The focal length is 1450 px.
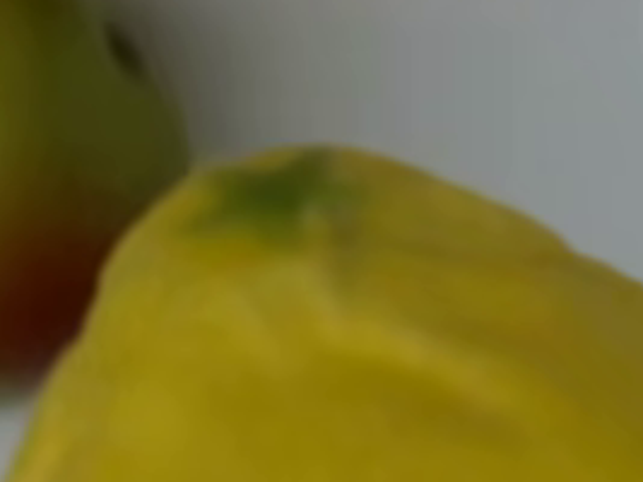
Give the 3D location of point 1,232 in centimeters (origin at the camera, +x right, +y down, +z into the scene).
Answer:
(-4.6, -0.1, 21.0)

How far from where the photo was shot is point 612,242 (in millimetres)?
281

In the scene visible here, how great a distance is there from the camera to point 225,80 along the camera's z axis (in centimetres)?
27.6

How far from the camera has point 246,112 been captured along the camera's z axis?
0.906 ft

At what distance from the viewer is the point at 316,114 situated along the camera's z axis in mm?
277

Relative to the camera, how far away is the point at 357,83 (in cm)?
27.8

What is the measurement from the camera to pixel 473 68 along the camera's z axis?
0.916 feet

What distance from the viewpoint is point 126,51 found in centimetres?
23.1

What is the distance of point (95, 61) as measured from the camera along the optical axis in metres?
0.219

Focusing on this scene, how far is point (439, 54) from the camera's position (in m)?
0.279

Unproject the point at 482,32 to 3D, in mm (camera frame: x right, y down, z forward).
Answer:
(31, -40, 279)

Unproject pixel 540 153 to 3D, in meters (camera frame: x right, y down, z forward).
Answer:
(0.042, -0.017, 0.280)
